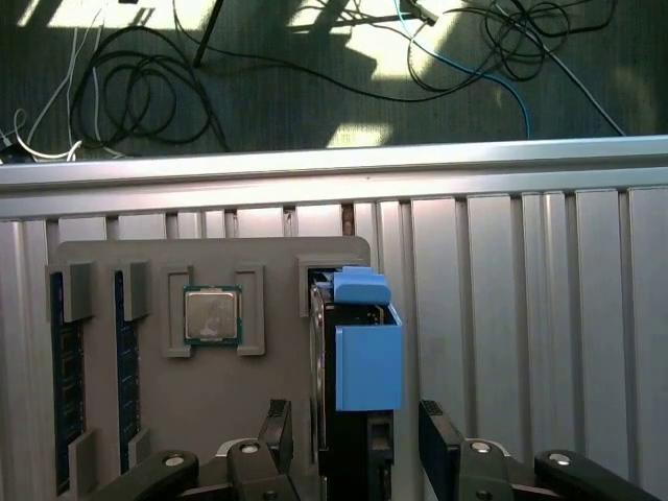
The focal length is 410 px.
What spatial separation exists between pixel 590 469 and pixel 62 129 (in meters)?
1.333

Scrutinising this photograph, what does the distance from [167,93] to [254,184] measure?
3.260ft

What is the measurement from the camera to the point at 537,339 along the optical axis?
0.294 m

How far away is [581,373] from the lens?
29.6cm

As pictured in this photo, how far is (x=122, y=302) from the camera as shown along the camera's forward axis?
0.249 metres

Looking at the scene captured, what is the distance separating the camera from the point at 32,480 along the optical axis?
277mm

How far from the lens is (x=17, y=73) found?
109.1 centimetres

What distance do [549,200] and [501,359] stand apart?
0.118 metres

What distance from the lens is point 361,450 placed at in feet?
0.427

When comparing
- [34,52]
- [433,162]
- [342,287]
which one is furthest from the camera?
[34,52]

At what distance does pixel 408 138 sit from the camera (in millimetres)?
1140

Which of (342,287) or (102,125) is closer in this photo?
(342,287)

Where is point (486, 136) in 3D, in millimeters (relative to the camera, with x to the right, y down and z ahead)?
(428, -336, 1150)

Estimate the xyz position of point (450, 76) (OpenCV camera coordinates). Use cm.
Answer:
(32.4, -49.9, 114.1)

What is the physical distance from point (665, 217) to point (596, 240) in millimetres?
55

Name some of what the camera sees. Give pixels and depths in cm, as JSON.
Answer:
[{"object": "grey holder tray", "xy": [282, 261], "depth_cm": 27.5}, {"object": "processor chip", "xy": [212, 314], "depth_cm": 26.1}, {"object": "disk", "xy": [365, 360], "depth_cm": 12.6}]

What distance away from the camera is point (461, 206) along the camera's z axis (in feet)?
0.958

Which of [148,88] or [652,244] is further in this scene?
[148,88]
